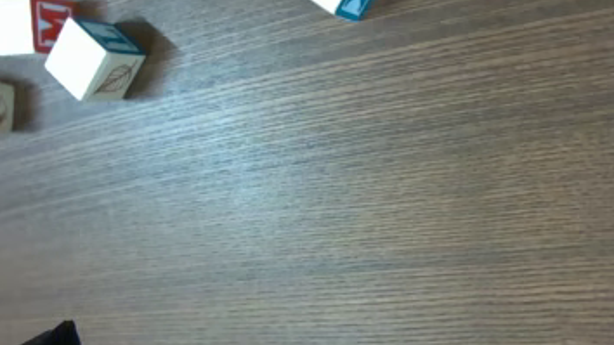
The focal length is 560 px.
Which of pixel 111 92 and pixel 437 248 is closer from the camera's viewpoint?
pixel 437 248

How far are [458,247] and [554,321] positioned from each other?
5.1 cm

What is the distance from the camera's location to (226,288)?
0.990 feet

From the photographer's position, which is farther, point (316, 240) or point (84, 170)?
point (84, 170)

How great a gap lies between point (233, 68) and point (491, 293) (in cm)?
16.3

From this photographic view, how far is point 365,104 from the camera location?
0.258m

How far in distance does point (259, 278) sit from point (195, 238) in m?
0.042

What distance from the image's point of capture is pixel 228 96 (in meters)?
0.287

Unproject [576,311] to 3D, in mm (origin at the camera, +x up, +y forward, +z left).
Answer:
(-59, 231, -114)

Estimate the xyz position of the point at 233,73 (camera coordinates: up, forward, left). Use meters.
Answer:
(0.050, 0.284, 0.036)

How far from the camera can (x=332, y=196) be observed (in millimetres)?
270

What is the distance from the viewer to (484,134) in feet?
0.779

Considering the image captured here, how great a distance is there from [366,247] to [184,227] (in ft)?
0.335

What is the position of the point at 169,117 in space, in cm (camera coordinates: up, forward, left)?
(2.9, 30.3, 7.2)

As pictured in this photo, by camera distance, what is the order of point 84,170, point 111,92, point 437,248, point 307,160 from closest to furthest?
point 437,248
point 307,160
point 111,92
point 84,170

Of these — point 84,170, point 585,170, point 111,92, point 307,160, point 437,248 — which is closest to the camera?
point 585,170

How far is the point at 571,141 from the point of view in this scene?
0.732 ft

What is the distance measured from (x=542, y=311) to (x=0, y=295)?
0.323 meters

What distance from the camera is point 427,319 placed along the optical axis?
0.848 feet

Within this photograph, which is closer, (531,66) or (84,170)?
(531,66)

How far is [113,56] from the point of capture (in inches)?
11.13

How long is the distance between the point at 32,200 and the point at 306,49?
199mm

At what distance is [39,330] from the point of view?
36.2 centimetres
